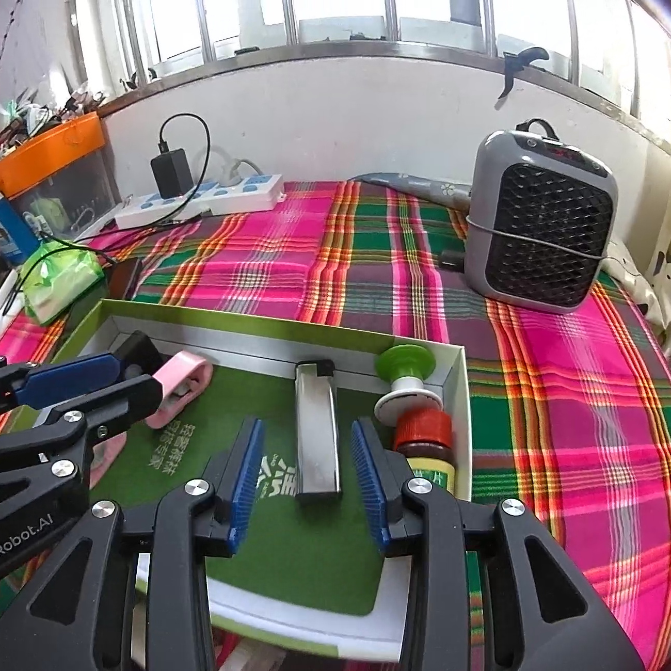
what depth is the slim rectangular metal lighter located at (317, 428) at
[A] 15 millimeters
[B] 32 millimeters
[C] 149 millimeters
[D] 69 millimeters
[C]
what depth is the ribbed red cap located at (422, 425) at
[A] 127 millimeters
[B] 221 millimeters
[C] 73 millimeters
[A]
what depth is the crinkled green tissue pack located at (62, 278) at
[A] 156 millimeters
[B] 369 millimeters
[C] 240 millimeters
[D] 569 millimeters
[C]
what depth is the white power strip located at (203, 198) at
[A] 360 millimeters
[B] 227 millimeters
[A]
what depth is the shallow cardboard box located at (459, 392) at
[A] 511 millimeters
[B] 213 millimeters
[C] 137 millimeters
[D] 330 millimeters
[C]
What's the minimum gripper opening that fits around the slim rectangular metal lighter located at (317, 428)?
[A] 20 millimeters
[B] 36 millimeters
[A]
